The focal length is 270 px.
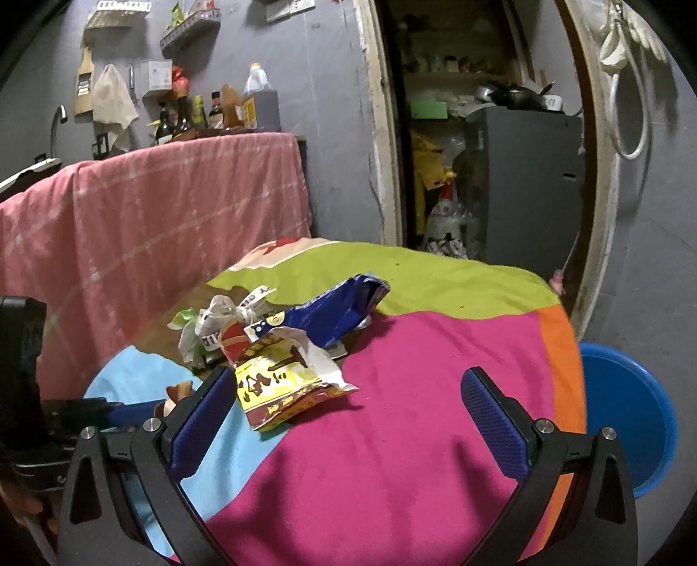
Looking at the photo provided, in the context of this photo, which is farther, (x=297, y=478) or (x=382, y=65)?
(x=382, y=65)

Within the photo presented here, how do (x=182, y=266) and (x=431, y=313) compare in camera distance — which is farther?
(x=182, y=266)

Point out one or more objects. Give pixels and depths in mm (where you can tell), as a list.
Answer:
- open doorway (479,174): 1029 mm
- yellow-and-red wrapper (283,383): 157 mm
- pink cloth (152,209): 302 mm
- blue tub (623,413)

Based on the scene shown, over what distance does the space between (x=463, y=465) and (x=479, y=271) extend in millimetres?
235

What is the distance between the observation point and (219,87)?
0.66 meters

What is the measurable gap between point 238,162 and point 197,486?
0.52m

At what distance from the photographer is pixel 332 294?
0.717 ft

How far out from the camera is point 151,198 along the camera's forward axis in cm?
29.6

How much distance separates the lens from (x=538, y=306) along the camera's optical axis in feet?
0.65

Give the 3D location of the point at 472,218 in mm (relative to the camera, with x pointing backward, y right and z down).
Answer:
(-1250, 662, -373)

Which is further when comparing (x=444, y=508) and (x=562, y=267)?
(x=562, y=267)

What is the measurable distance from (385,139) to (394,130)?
5.5 cm

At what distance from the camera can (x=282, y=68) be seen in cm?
59.0

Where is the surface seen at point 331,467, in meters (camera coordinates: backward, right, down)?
(-0.128, -0.008, 0.101)

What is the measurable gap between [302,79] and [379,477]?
2.899 feet

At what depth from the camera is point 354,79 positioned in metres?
0.57

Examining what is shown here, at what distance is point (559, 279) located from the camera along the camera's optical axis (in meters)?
0.80

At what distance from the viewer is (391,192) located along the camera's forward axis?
721 mm
